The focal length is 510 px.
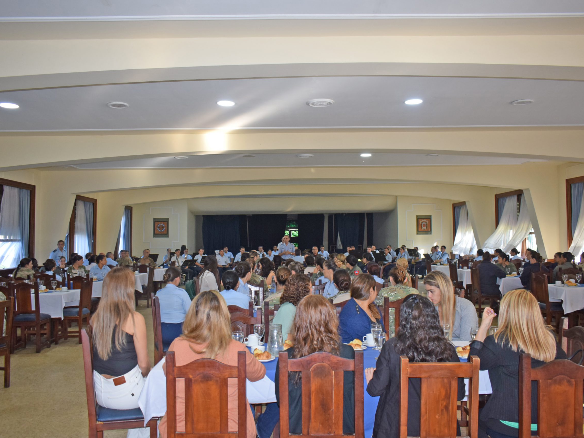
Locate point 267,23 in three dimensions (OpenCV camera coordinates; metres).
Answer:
(-0.17, -1.39, 3.62)

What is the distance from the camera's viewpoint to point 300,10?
3.39m

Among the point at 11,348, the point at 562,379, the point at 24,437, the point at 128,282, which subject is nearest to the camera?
the point at 562,379

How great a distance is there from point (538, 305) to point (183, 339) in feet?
6.31

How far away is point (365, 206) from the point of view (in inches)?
702

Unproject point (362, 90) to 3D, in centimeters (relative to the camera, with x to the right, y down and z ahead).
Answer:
(71, -130, 515)

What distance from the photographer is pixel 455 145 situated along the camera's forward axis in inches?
299

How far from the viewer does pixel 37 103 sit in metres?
5.58

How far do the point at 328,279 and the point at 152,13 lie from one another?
13.6ft

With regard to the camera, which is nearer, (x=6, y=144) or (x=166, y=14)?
(x=166, y=14)

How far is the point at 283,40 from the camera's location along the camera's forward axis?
3.93 m

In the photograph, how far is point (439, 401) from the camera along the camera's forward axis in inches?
90.4

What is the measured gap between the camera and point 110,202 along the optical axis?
571 inches

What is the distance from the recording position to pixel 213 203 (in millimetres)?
18255

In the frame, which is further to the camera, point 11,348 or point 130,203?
point 130,203

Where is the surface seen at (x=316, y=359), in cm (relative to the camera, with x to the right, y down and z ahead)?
(11, 65, 235)

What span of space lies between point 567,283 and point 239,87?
18.9ft

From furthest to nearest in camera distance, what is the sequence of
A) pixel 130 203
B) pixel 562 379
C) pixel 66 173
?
pixel 130 203, pixel 66 173, pixel 562 379

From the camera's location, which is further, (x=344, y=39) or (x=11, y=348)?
(x=11, y=348)

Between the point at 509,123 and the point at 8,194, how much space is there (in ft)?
29.9

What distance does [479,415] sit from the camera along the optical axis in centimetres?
283

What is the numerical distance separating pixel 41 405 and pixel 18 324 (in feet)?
7.94

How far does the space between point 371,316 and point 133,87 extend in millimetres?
3160
